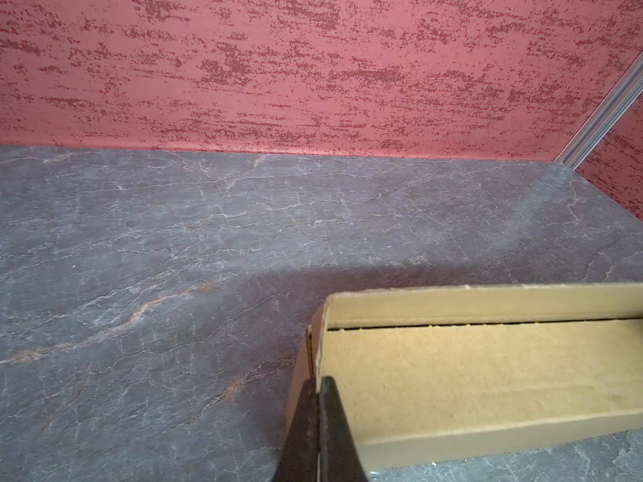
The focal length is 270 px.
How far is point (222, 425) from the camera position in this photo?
205mm

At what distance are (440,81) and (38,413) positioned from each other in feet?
2.029

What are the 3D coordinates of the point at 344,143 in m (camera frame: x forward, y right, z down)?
(0.517, 0.043, -0.173)

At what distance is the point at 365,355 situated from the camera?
0.136 meters

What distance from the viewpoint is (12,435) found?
0.600 feet

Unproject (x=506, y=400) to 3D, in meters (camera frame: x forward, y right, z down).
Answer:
(0.128, 0.086, 0.069)

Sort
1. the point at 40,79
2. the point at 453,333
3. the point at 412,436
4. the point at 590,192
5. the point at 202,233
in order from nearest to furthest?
the point at 412,436 < the point at 453,333 < the point at 202,233 < the point at 40,79 < the point at 590,192

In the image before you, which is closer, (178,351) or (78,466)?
(78,466)

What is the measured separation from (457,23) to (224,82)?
1.188 ft

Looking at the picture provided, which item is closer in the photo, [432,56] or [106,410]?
[106,410]

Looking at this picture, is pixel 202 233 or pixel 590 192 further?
pixel 590 192

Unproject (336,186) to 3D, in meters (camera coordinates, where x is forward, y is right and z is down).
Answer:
(0.431, 0.023, -0.081)

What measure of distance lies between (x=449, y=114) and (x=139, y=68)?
1.688ft

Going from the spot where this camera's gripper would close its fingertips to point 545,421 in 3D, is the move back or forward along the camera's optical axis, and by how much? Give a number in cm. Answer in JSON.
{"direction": "forward", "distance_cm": 3.1}

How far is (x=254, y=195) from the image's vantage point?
387 millimetres

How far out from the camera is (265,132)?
47.0 cm

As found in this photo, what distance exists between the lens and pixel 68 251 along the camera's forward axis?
0.282m

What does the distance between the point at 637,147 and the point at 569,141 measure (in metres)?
0.111

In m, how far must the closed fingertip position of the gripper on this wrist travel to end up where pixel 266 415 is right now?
0.149

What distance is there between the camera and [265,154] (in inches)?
18.09

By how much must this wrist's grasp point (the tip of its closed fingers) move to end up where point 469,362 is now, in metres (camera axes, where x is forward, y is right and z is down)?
(0.044, 0.077, 0.008)

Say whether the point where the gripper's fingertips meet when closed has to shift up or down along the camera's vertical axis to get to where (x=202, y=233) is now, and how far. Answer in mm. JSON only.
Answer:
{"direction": "up", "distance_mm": 59}

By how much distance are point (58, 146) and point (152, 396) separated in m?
0.392

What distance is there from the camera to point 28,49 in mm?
335

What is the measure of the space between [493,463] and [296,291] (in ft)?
0.699

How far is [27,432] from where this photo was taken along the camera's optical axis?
0.185 metres

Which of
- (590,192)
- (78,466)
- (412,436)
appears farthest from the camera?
(590,192)
